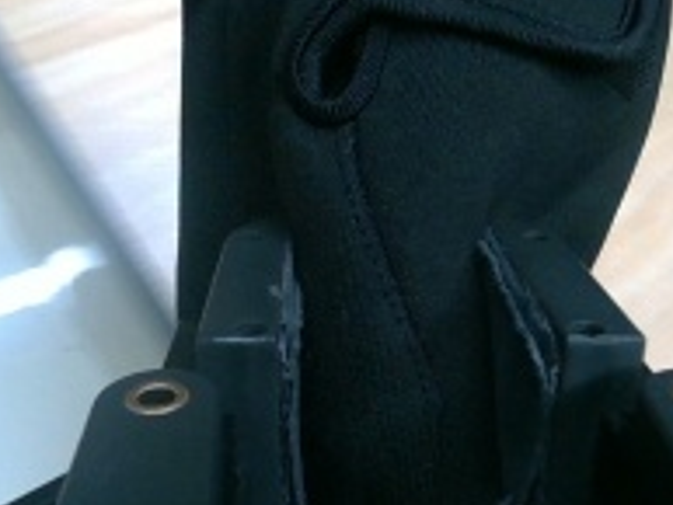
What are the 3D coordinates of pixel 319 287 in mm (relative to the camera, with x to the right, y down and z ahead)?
(-2, 4, 91)

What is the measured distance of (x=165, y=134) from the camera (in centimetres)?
30.4

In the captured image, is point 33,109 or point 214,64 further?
point 33,109

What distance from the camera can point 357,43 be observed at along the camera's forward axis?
9.1 cm

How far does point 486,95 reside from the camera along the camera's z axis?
9.2 centimetres

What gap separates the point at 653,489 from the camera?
67 millimetres

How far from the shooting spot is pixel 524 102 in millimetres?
95

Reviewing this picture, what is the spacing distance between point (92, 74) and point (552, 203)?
0.250 meters

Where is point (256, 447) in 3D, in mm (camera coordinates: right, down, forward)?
(-9, 21, 80)

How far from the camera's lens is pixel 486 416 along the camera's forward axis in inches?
3.61

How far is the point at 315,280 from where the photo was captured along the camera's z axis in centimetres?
9.1

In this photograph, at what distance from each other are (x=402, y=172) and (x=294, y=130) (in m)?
0.014

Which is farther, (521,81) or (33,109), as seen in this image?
(33,109)

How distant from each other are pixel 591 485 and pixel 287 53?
6.0cm

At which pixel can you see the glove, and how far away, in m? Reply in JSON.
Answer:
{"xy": [434, 141], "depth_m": 0.090}

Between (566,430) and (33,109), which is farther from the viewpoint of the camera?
(33,109)

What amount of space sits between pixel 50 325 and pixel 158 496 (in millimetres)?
217

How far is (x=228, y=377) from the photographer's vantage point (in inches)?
3.06
